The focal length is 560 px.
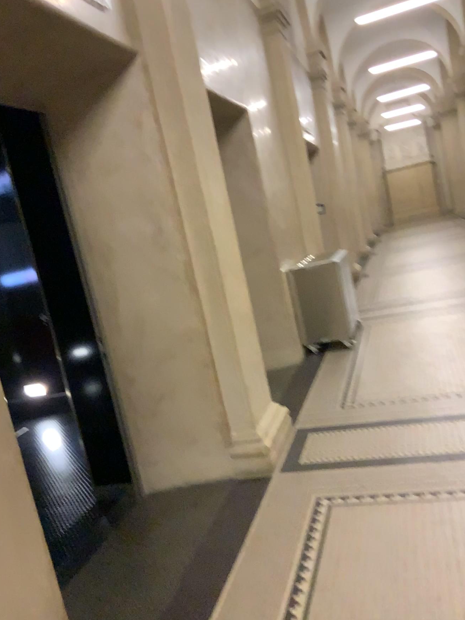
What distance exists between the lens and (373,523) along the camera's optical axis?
2.85 m

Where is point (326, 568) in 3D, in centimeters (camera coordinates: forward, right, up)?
(259, 43, -118)

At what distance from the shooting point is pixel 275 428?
3912 mm

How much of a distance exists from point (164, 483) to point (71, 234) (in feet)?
5.71

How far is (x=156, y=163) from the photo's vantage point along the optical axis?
345 centimetres

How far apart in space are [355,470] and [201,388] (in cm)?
108

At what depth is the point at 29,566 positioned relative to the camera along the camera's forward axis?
5.98 ft

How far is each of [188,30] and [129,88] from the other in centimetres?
70

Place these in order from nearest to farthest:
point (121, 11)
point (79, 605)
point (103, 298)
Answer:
point (79, 605)
point (121, 11)
point (103, 298)

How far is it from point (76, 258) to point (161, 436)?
1.28m

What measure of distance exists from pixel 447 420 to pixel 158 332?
82.1 inches

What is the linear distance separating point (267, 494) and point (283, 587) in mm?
877

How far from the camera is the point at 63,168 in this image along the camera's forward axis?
3439 mm

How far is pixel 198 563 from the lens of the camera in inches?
111

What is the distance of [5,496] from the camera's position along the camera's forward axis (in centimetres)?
176

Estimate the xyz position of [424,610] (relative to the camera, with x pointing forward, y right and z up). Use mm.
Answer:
(2198, 740, -1163)

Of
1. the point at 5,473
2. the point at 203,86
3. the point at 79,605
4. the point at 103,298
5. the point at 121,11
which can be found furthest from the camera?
the point at 203,86

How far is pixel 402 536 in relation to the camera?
2691mm

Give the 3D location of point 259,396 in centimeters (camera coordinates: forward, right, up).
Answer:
(389, 19, -59)

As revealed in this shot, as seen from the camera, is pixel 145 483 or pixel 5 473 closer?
pixel 5 473

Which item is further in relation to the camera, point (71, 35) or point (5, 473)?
point (71, 35)

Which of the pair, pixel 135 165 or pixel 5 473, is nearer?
pixel 5 473

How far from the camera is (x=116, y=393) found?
12.1 feet
